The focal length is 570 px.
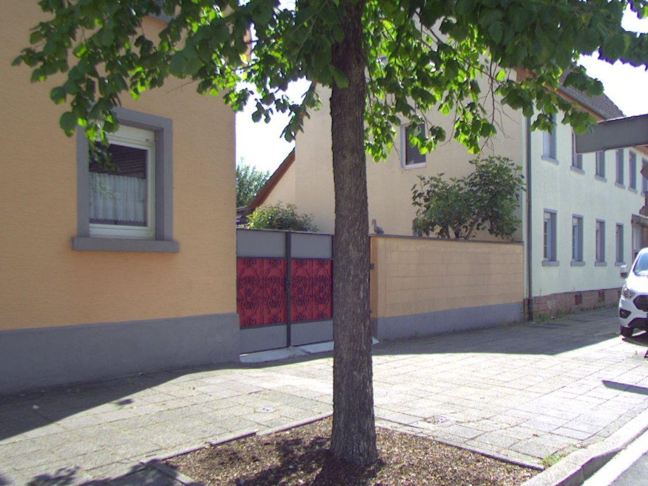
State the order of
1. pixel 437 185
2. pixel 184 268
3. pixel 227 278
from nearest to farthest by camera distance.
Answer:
pixel 184 268 → pixel 227 278 → pixel 437 185

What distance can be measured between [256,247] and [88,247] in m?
2.72

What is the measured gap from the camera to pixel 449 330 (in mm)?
12353

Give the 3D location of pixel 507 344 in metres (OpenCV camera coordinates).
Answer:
(3.38, 1.79, 10.41)

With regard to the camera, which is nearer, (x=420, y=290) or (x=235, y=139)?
(x=235, y=139)

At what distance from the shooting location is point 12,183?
602 centimetres

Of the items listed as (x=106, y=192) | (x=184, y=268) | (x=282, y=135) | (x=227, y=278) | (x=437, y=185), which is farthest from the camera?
(x=437, y=185)

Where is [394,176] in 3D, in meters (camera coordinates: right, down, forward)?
(2.26, -2.05, 18.42)

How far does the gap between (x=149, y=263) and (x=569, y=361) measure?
625 centimetres

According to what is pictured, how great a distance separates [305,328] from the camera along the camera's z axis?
30.9 ft

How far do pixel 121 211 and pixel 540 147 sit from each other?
41.8 ft

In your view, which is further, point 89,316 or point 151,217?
point 151,217

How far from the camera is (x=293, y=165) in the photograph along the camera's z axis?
2326 centimetres

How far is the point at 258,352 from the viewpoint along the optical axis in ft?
28.3

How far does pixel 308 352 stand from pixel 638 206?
66.9 feet

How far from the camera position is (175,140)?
756 centimetres

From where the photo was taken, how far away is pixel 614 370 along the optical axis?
26.1 feet

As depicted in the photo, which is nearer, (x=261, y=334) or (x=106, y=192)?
(x=106, y=192)

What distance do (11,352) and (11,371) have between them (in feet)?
0.60

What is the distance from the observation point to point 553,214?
17.3m

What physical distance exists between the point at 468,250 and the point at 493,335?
229 cm

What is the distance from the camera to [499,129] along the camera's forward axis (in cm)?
399

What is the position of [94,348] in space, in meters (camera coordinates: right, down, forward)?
(-2.62, 1.15, 6.57)
